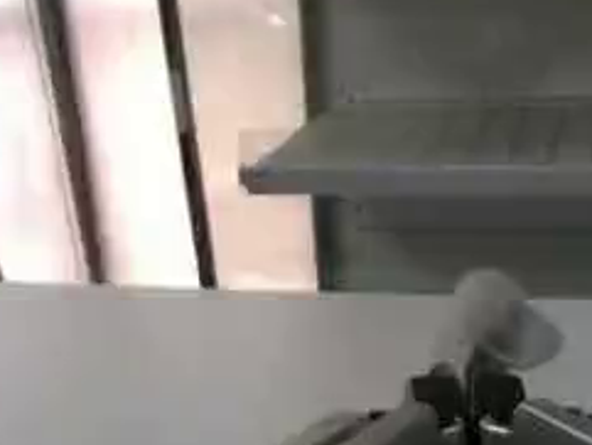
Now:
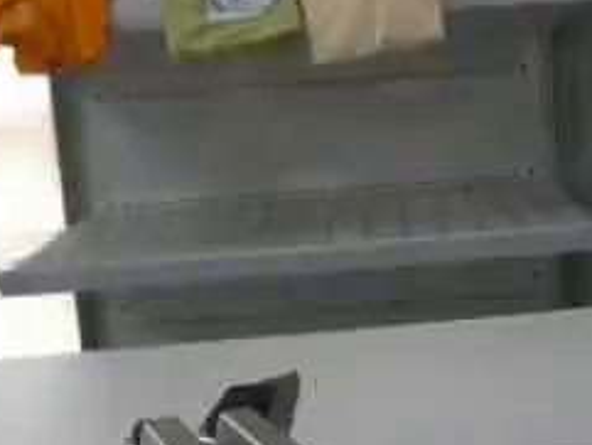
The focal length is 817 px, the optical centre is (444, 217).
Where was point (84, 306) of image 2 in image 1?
[321, 205]
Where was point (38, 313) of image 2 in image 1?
[278, 210]
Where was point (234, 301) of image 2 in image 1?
[475, 213]
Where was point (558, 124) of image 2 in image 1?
out of view
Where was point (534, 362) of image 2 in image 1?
out of view
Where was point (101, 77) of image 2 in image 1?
out of view
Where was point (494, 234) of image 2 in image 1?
out of view
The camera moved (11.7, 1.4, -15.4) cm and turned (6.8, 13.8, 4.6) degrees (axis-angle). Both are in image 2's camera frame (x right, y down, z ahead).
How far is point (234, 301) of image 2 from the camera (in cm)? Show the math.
In image 1: (475, 213)
Lens distortion: small
Corrected for the turn = (475, 213) rotated by (-6.8, -13.8, -4.6) degrees = (279, 317)
Parallax in x = 279 - 234 = 45 px
Pixels from centre = 279 - 444 = -165 px
Depth = (focal length * move right - pixels from centre * move ahead) / parallax = (817 * 11.7 - (-165) * (-15.4)) / 45 = (9558.9 - 2541) / 45 = 7017.9 / 45 = 156.0 cm
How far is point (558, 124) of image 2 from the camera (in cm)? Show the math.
In image 1: out of view, so can't triangulate
Depth ~ 153.7 cm
